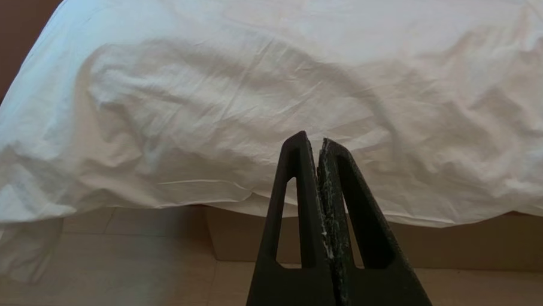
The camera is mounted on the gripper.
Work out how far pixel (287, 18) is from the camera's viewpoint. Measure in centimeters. 51 centimeters
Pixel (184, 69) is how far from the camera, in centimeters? 50 centimeters
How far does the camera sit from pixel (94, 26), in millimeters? 535 millimeters
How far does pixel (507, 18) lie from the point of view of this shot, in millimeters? 483 millimeters
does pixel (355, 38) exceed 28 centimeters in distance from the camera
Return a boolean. true
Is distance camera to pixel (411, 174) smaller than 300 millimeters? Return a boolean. false
